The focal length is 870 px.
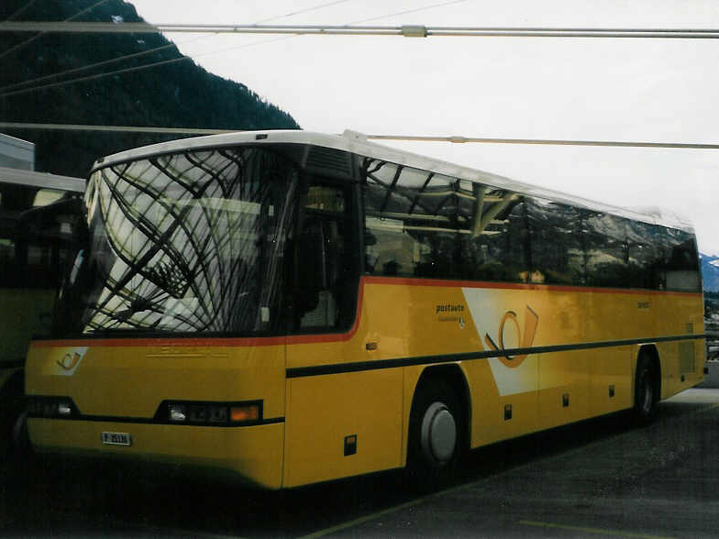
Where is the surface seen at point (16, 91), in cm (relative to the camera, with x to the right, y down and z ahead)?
(-641, -333, 1637)

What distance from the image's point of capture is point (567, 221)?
39.2 feet

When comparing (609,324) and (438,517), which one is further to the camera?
(609,324)

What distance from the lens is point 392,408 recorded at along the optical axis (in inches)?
311

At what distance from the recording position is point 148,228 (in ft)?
23.0

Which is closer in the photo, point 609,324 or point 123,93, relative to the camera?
point 609,324

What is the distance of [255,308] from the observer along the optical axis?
21.5 feet

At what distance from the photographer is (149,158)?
7433 mm

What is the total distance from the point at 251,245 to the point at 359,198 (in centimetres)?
144

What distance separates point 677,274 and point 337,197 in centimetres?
1002

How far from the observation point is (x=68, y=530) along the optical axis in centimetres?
699

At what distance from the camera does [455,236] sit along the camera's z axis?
30.0 feet

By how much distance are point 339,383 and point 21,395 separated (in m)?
3.88

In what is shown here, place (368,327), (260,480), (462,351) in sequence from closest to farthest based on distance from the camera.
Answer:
(260,480), (368,327), (462,351)

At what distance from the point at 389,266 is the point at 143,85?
29.1ft

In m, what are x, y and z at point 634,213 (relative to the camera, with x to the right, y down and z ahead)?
(4.59, -0.94, 14.54)

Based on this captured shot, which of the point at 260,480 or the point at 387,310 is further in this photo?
the point at 387,310

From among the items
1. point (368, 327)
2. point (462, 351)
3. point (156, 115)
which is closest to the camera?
point (368, 327)

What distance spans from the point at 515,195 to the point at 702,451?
14.0 ft

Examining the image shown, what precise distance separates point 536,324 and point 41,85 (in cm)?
1136

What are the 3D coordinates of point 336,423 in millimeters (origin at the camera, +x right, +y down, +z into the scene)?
(-191, 1265, 7155)

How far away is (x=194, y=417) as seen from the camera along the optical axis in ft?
21.3

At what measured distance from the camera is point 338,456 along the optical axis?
719 cm
